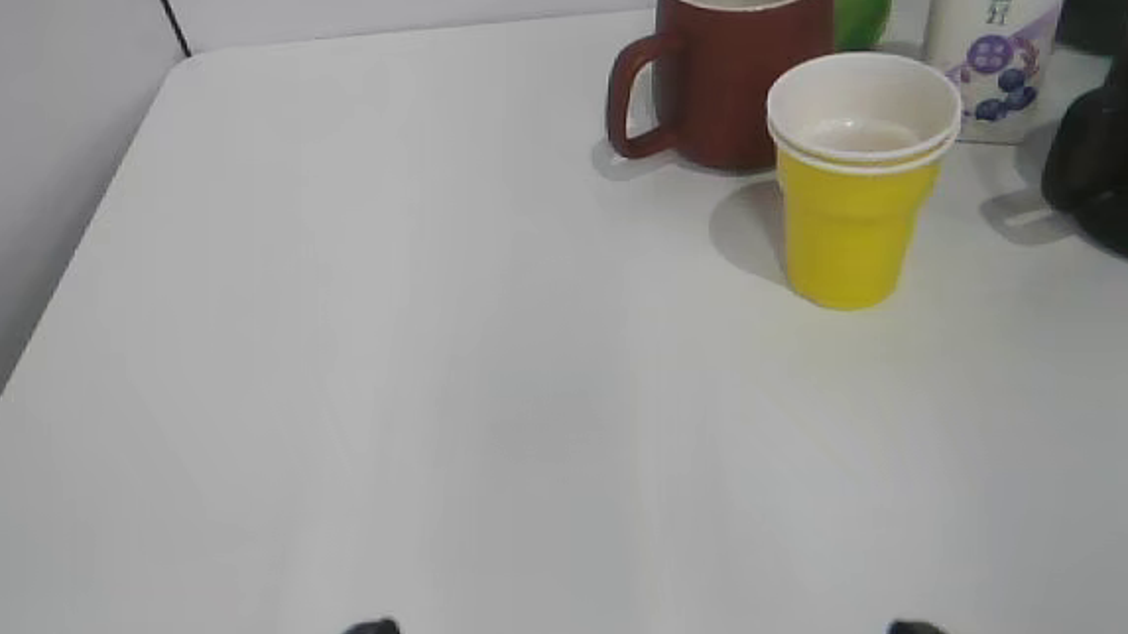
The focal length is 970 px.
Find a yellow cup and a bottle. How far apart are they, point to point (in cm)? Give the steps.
Yellow cup: pixel (865, 125), depth ≈ 40.2 cm
Bottle: pixel (989, 40), depth ≈ 44.5 cm
Gap across the image ≈ 8.5 cm
Depth gap = 44.5 - 40.2 = 4.3 cm
Distance = sqrt(gap across the image^2 + depth gap^2) = sqrt(8.5^2 + 4.3^2) = 9.5 cm
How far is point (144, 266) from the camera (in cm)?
47.7
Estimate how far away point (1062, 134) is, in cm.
39.4
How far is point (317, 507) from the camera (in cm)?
36.8
